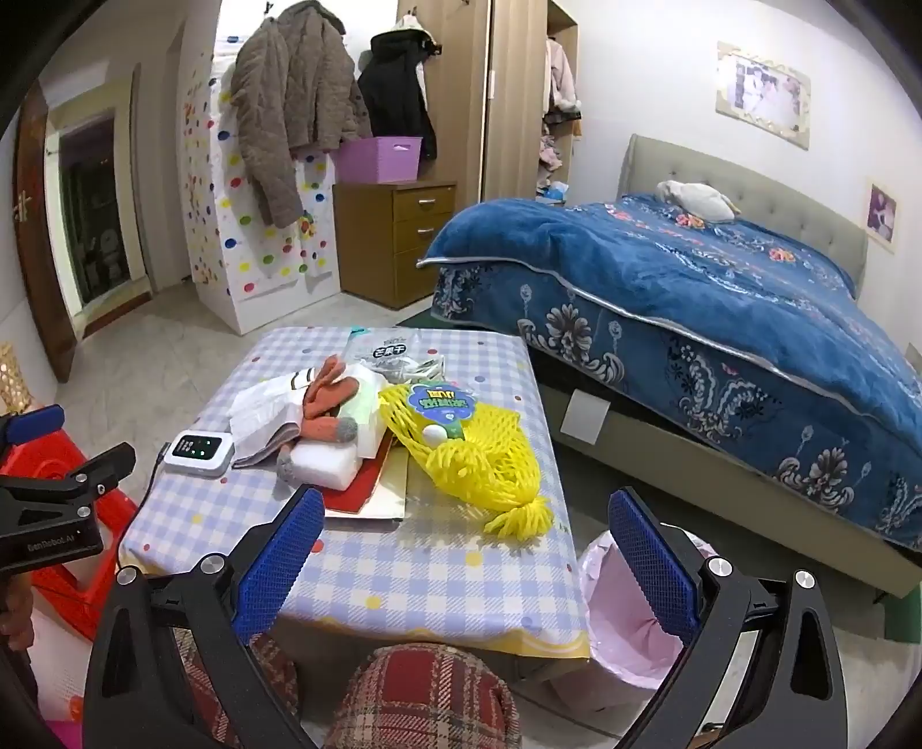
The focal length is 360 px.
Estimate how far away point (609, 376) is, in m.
0.62
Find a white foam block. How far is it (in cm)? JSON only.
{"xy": [584, 417], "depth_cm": 69.2}
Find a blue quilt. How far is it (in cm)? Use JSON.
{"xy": [735, 329], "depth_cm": 43.4}
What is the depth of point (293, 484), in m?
0.32
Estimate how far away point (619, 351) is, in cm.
57.7
